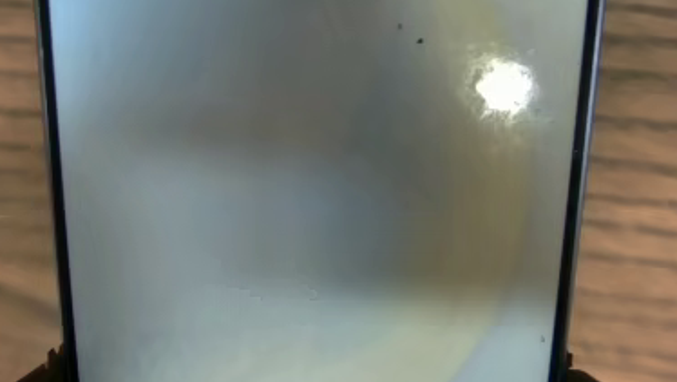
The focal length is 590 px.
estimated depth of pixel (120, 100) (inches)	3.1
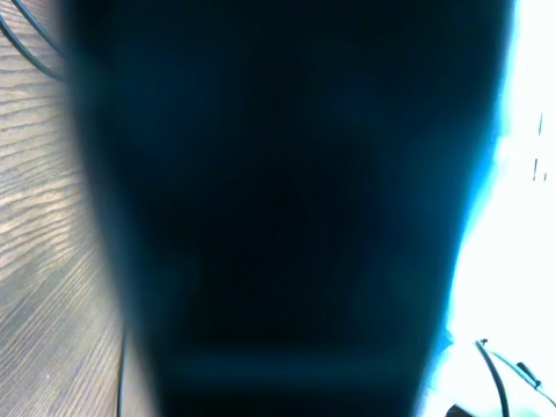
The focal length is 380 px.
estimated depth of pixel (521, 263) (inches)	39.7
